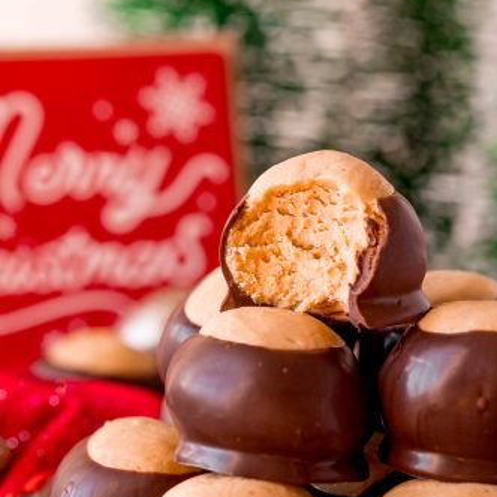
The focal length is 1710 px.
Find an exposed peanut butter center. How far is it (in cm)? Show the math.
Pixel: (306, 231)
Edge pixels: (256, 303), (358, 159)
Span in pixels = √((358 − 256)² + (303 − 159)²) = 176 px
True span ≈ 2.8 cm
Depth = focal length × true span / span in pixels = 1710 × 2.8 / 176 = 27.2 cm
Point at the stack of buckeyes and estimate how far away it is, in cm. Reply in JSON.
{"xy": [313, 421], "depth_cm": 24.8}
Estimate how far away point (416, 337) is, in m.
0.26
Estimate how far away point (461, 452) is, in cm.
24.9
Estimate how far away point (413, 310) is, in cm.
26.0
